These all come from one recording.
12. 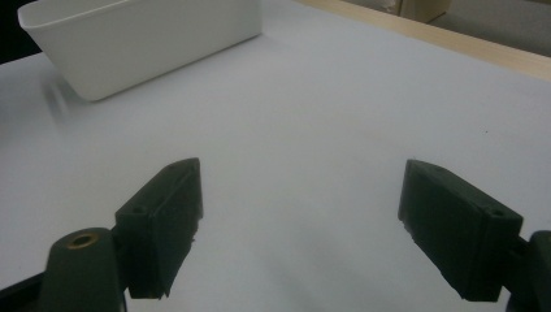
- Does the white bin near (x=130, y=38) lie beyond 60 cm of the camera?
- No.
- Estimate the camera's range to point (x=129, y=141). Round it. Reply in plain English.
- Point (x=129, y=141) is at a depth of 28 cm.
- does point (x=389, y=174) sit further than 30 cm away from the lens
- No.
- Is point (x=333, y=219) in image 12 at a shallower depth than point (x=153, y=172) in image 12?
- Yes.
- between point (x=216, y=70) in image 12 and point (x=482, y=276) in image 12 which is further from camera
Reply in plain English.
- When point (x=216, y=70) in image 12 and point (x=482, y=276) in image 12 are compared by camera distance, the farther is point (x=216, y=70) in image 12.
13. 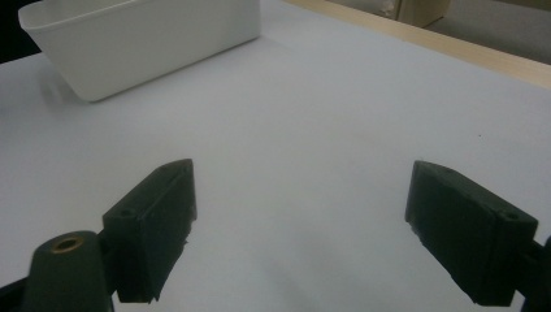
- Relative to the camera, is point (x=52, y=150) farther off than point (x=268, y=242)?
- Yes.
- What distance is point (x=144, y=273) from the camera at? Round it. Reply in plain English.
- In camera coordinates, point (x=144, y=273) has a depth of 7 cm.
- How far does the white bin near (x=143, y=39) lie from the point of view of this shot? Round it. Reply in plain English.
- Relative to the camera, the white bin near (x=143, y=39) sits at a depth of 33 cm.
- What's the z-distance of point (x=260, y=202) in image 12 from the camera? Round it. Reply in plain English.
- Point (x=260, y=202) in image 12 appears at a camera distance of 22 cm.
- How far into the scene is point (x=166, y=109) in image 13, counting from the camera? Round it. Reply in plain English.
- The depth of point (x=166, y=109) in image 13 is 32 cm.
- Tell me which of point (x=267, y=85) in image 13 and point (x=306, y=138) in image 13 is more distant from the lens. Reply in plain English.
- Checking point (x=267, y=85) in image 13 against point (x=306, y=138) in image 13, the farther from the camera turns out to be point (x=267, y=85) in image 13.
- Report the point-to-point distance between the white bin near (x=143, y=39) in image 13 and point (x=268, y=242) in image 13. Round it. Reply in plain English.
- The Euclidean distance from the white bin near (x=143, y=39) in image 13 to point (x=268, y=242) in image 13 measures 28 cm.
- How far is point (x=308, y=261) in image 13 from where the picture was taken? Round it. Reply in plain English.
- Point (x=308, y=261) in image 13 is at a depth of 19 cm.
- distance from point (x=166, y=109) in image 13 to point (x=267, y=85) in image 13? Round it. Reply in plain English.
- The distance from point (x=166, y=109) in image 13 to point (x=267, y=85) in image 13 is 12 cm.
